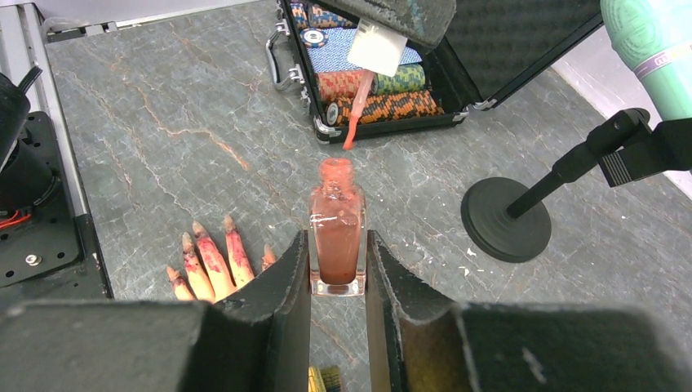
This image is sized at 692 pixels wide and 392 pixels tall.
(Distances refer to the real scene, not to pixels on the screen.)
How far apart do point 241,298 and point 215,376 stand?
38 millimetres

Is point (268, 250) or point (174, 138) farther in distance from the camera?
point (174, 138)

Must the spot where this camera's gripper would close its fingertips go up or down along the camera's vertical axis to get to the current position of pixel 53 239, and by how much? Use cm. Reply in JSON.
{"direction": "down", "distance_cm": 2.4}

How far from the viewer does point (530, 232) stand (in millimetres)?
411

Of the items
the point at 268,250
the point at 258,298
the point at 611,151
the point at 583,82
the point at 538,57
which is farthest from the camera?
the point at 583,82

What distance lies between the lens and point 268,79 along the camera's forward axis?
0.490 meters

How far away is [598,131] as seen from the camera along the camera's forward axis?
0.952ft

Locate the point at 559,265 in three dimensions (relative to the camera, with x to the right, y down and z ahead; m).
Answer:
(0.255, 0.081, 0.414)

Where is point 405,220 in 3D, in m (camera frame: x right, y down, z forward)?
(0.072, 0.028, 0.414)

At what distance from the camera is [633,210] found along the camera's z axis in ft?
1.547

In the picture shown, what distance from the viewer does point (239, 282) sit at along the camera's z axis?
326 millimetres

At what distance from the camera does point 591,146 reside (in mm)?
298

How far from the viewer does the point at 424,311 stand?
72 millimetres

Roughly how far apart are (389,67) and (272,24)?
509 millimetres

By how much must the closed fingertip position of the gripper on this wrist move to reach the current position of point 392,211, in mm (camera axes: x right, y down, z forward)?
(59, 1, 268)

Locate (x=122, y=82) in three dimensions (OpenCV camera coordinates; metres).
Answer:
(-0.286, -0.148, 0.452)

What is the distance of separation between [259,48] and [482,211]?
0.385 metres

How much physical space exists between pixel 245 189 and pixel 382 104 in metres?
0.198

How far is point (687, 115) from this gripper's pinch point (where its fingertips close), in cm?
24.2

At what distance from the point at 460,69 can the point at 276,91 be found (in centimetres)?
26.0

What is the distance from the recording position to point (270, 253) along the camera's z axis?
0.354 metres

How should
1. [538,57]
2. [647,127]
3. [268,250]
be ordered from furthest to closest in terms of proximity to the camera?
[538,57], [268,250], [647,127]

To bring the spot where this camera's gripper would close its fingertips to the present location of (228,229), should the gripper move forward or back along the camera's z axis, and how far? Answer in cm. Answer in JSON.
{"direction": "forward", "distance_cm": 21.3}

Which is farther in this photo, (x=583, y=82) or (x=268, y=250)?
(x=583, y=82)

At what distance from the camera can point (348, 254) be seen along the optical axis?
0.119m

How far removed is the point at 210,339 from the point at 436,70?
522 millimetres

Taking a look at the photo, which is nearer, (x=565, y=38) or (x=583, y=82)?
(x=565, y=38)
